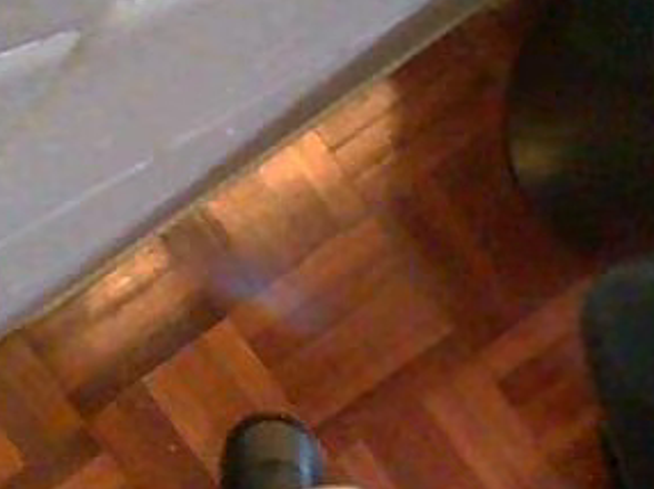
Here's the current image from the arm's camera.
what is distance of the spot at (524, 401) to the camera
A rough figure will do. 66 cm
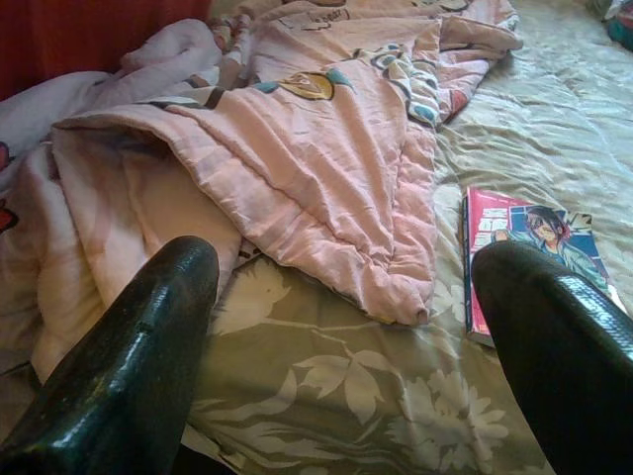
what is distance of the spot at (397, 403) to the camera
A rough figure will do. 31 cm
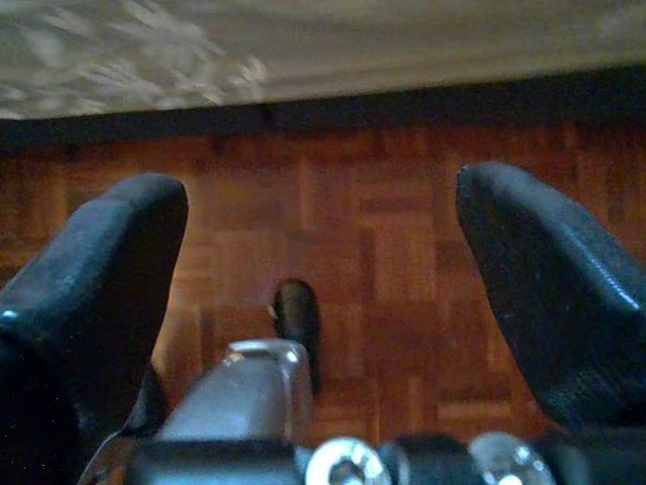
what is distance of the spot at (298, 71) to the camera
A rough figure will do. 42 cm
